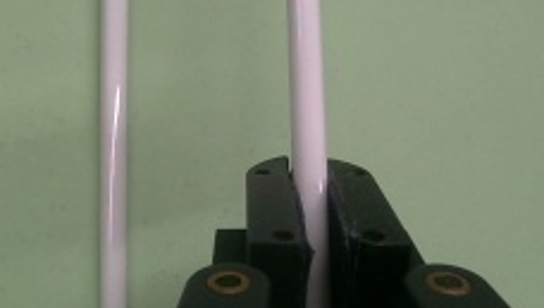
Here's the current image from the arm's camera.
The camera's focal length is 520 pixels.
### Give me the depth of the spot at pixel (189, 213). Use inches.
About 5.4 inches.

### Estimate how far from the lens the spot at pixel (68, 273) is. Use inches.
About 4.7 inches from the camera.

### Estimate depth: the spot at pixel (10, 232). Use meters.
It's 0.116 meters away.

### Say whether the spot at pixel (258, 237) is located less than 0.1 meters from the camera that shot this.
yes

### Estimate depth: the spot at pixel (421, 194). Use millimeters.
It's 174 millimeters away.

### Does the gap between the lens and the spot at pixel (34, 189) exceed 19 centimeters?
no

